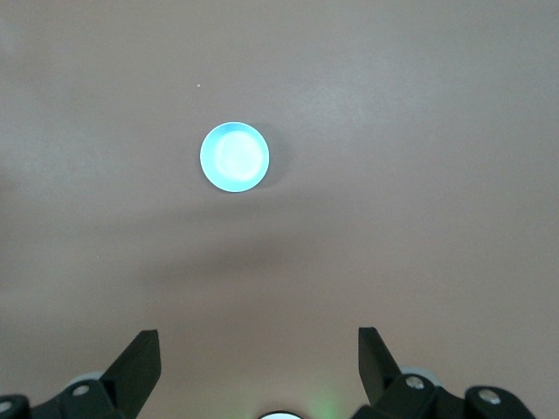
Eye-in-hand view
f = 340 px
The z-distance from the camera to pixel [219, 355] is 68.3 cm.
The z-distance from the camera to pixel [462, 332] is 65.2 cm.
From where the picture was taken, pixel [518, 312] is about 64.0 cm away.
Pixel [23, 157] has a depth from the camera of 63.1 cm.
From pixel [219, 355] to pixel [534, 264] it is 62.8 cm.
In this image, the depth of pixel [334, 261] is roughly 63.8 cm.
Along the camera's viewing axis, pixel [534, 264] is 62.2 cm out.
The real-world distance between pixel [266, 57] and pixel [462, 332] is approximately 63.1 cm.
